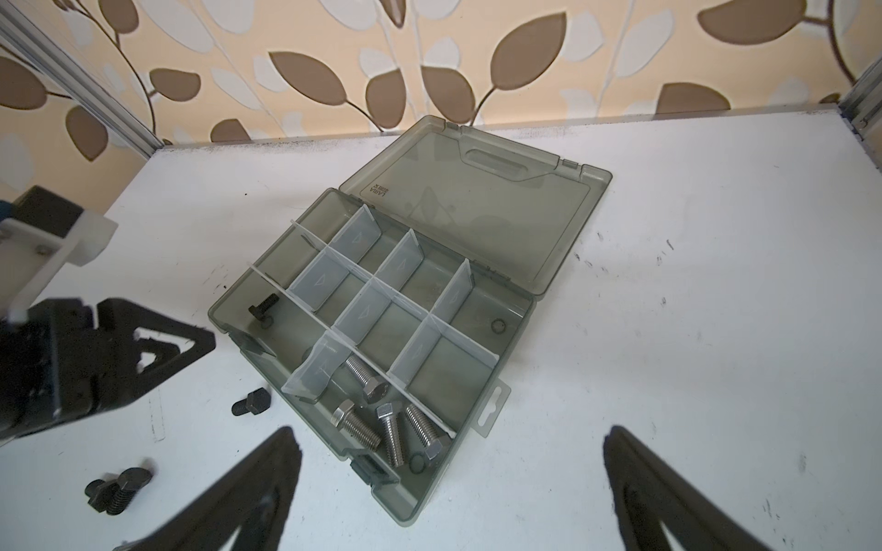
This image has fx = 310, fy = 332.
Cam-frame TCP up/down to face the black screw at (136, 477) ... down
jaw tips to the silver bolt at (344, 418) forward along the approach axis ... 13.6 centimetres
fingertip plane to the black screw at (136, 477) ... 12.4 centimetres
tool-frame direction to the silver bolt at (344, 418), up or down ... down
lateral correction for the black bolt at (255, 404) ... left
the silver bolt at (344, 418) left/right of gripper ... left
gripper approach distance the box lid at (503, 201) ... 33.3 centimetres
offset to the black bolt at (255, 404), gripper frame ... 19.5 centimetres to the left, 16.8 centimetres down, 15.9 centimetres forward
